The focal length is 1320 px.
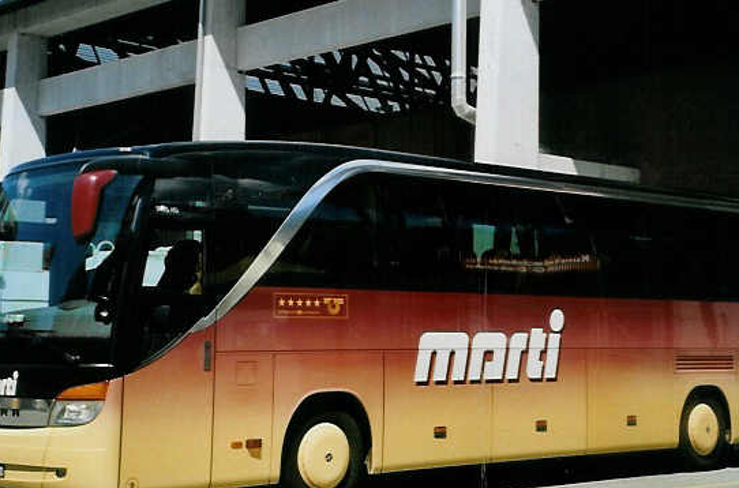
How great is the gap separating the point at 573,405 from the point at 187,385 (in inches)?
202

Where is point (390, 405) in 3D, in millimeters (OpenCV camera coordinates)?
(202, 1538, 12579)

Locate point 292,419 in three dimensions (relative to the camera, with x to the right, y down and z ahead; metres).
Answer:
(-0.69, 1.57, 11.84)

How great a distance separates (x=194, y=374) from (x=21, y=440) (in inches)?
57.7

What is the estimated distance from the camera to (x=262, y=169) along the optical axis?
11.6 metres

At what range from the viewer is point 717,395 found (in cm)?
1631

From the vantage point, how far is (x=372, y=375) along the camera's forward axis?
1239 centimetres

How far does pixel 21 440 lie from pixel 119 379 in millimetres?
972

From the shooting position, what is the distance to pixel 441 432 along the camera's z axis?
13071 millimetres

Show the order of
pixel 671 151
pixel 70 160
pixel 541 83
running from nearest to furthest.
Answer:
pixel 70 160
pixel 671 151
pixel 541 83

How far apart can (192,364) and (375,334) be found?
2.11 m

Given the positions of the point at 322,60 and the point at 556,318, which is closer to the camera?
the point at 556,318

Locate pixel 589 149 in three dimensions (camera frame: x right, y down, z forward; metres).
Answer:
(4.74, -2.04, 28.32)

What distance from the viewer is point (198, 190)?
11184 millimetres

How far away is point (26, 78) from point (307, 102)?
7653mm

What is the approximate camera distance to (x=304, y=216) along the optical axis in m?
11.8

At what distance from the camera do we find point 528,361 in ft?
45.6

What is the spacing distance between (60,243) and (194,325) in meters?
1.28

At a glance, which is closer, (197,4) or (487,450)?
(487,450)

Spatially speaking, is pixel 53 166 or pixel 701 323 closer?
pixel 53 166

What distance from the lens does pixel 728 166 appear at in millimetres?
25329

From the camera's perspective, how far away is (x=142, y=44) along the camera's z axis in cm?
3873

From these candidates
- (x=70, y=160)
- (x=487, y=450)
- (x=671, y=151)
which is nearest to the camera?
(x=70, y=160)
